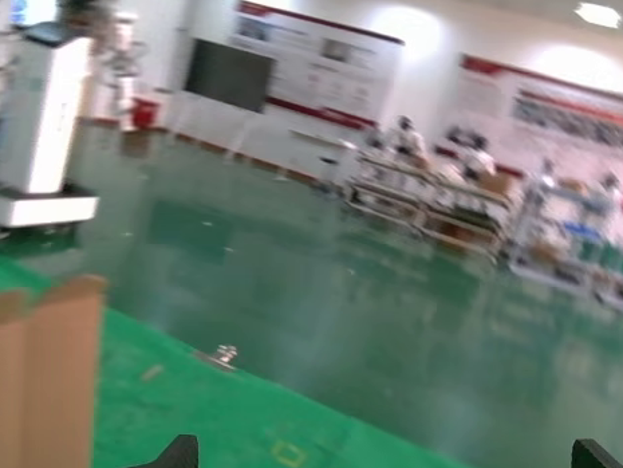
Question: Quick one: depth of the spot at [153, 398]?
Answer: Its depth is about 72.0 cm.

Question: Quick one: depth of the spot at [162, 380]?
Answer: Its depth is about 76.9 cm.

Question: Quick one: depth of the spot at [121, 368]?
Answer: Its depth is about 77.0 cm.

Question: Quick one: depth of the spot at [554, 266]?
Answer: Its depth is about 539.5 cm.

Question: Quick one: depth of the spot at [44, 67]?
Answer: Its depth is about 279.4 cm.

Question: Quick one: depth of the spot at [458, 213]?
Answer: Its depth is about 564.7 cm.

